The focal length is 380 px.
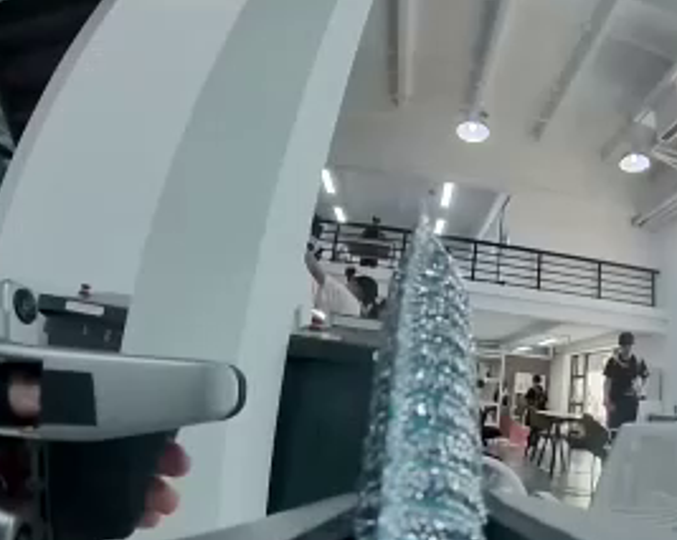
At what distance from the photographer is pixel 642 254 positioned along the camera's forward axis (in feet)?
19.505

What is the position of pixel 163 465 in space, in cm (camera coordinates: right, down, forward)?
(-7.5, 7.7, 14.5)

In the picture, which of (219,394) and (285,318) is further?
(285,318)

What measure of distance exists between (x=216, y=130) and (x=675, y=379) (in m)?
7.797

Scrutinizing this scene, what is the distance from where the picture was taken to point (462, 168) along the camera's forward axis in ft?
21.423

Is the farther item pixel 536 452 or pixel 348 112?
pixel 348 112

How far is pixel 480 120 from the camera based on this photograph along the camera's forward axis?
5740 millimetres

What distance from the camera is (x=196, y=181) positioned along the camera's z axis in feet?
2.162

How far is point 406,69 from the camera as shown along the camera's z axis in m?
6.091

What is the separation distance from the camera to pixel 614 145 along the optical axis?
217.08 inches

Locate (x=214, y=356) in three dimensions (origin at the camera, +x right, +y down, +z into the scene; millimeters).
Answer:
(-193, 128, 581)

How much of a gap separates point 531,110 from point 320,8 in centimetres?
677.6

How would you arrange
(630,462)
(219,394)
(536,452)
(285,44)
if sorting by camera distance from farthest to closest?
(536,452) > (630,462) > (285,44) > (219,394)

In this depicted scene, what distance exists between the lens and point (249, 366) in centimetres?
61.6

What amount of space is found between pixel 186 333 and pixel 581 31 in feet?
20.390

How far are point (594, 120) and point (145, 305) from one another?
7360 mm

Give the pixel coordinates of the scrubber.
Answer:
(414, 480)

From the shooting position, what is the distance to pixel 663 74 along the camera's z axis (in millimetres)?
4017
